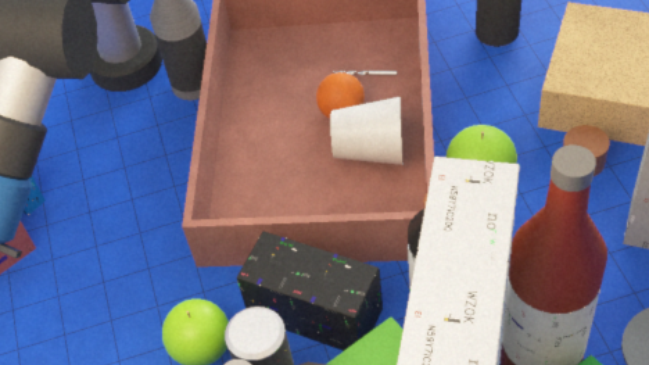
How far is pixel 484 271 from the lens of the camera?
0.650 m

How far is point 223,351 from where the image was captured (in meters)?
0.958

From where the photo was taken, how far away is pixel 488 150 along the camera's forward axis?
1028 millimetres

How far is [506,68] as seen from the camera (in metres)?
1.192

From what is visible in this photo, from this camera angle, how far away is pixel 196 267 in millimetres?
1053

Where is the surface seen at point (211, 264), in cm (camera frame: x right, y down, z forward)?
(-12.3, 8.9, 104.8)

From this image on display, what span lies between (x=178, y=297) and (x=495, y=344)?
493 millimetres

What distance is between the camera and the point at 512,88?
1.171 meters

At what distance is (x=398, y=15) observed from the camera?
125.8 cm

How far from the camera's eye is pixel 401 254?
102.4 centimetres

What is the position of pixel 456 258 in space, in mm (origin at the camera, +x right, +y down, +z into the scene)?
(89, 52, 658)

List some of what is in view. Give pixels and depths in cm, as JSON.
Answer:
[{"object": "box", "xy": [609, 71], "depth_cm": 108.8}]
